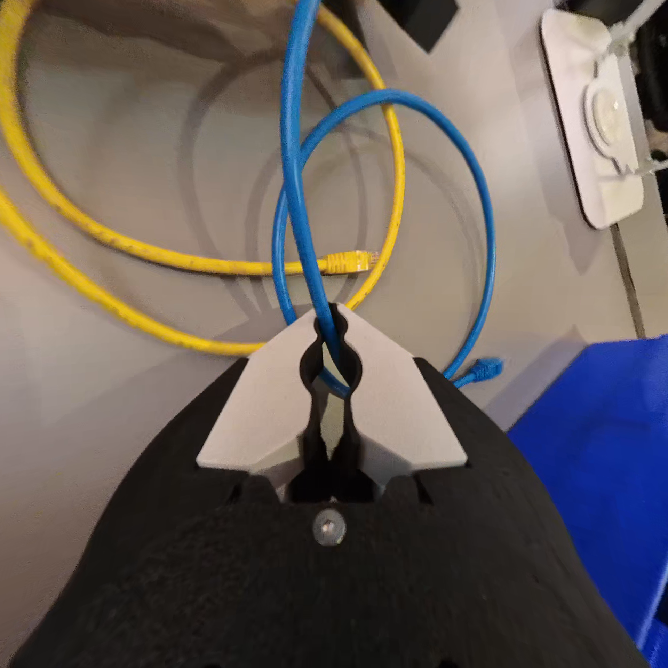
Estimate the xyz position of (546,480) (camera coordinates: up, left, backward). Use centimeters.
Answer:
(-8.9, -12.9, -17.0)

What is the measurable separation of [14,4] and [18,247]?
8.8 centimetres

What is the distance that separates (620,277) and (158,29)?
481 mm

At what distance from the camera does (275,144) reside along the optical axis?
0.155 metres

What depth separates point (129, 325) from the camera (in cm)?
12.2

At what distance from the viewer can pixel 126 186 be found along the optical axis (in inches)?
4.87

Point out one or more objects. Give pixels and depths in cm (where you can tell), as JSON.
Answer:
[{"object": "free blue plug", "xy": [487, 368], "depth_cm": 20.9}, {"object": "free yellow plug", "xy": [349, 260], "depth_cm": 15.9}, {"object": "blue cord", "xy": [326, 326]}]

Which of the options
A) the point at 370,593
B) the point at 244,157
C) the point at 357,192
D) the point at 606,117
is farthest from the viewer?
the point at 606,117

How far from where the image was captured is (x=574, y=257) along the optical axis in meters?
0.292

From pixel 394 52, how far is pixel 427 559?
27.9cm

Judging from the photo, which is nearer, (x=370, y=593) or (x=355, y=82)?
(x=370, y=593)

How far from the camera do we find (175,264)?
4.91 inches

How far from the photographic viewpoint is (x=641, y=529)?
0.125m

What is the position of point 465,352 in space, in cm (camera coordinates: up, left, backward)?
(-1.3, -9.6, -20.4)

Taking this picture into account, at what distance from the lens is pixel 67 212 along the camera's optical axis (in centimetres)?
10.9

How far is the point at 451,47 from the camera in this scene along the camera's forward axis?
0.222m

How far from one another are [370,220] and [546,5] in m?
0.344

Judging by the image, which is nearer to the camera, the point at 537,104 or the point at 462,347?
the point at 462,347
